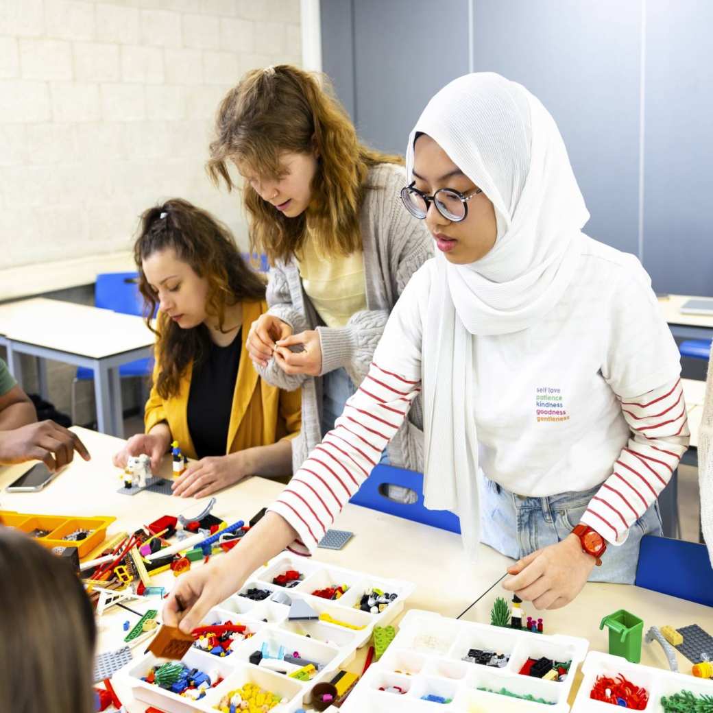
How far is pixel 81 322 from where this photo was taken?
148 inches

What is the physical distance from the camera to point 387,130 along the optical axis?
17.9 feet

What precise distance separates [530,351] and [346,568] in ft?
1.74

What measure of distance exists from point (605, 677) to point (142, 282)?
160 centimetres

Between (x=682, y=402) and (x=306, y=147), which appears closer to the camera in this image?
(x=682, y=402)

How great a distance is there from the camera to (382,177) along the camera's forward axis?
189 cm

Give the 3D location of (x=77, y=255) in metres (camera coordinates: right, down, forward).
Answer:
(-1.48, -0.54, 4.41)

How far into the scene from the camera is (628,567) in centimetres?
139

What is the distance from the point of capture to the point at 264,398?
2.25 m

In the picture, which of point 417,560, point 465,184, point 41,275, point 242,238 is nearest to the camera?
point 465,184

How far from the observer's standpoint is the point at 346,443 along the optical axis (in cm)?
138

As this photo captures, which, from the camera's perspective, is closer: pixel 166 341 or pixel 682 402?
pixel 682 402

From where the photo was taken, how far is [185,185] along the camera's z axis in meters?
4.91

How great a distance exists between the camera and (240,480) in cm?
196

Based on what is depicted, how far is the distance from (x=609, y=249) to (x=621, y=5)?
3679mm

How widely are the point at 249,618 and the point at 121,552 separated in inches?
15.6

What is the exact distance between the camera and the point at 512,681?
111cm

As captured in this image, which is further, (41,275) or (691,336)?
(41,275)

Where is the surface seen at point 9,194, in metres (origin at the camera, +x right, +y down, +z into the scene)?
(-1.67, -0.78, 4.00)

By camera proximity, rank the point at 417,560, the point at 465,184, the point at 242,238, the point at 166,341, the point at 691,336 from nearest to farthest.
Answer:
the point at 465,184, the point at 417,560, the point at 166,341, the point at 691,336, the point at 242,238

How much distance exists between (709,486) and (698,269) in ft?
11.3

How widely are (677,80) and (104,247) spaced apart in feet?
10.3

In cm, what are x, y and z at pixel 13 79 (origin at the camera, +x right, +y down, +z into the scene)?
(-162, -131, 391)
